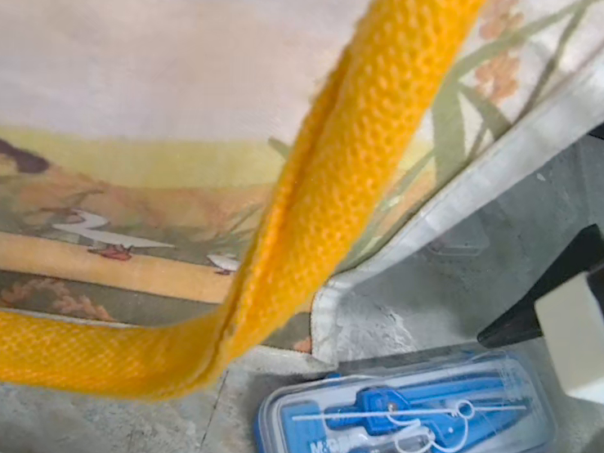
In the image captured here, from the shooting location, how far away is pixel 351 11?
9.7 cm

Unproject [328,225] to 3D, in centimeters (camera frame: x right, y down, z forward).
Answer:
(0.4, 0.0, 8.4)

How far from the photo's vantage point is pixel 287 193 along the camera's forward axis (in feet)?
0.285

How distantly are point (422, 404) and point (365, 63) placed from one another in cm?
21.1

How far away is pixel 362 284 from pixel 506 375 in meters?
0.086

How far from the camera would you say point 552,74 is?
13.2 centimetres

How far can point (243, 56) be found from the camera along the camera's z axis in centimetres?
10.5

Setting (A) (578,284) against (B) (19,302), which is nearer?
(A) (578,284)

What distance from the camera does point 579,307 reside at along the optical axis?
0.516ft

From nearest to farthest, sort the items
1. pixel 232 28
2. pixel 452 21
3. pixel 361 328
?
pixel 452 21
pixel 232 28
pixel 361 328

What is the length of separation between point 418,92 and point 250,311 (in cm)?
4.9

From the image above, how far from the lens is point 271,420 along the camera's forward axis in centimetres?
22.0

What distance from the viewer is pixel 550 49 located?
4.98 inches

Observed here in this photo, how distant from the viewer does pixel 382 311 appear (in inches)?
11.30

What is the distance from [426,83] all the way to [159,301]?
0.188 metres

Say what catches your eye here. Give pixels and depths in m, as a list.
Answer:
- yellow handle (398, 40): 0.066 m

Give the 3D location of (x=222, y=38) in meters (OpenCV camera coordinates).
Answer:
(-0.014, -0.031, 0.100)

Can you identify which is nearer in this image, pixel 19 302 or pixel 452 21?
pixel 452 21
